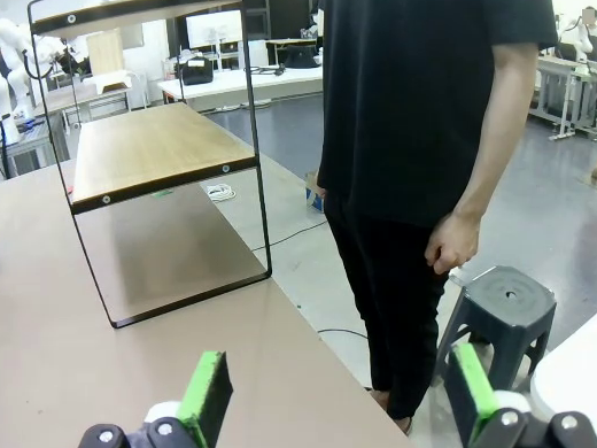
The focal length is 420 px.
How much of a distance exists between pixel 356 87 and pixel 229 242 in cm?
31.6

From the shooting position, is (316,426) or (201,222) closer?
(316,426)

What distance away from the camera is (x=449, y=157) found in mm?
567

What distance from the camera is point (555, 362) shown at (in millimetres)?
349

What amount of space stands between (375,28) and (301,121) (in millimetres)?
3833

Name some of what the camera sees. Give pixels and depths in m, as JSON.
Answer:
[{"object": "shelf", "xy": [155, 147], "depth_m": 0.505}, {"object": "grey stool", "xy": [505, 302], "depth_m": 1.050}]

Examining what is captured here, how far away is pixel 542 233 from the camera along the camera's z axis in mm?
2005

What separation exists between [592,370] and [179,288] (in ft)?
1.626

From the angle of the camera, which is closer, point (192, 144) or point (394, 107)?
point (192, 144)

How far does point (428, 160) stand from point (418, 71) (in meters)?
0.131

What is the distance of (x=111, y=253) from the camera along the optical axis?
59.6 cm

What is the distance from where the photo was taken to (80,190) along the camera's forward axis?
39.9 centimetres

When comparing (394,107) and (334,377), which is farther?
(394,107)

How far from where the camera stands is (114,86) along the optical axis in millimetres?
2000

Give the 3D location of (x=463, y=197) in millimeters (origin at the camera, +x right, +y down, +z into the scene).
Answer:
(235, -39, 558)

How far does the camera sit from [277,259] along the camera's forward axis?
212.7cm

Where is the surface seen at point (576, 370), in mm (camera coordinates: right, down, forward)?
(282, 148, 334)

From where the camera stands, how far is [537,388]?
325mm
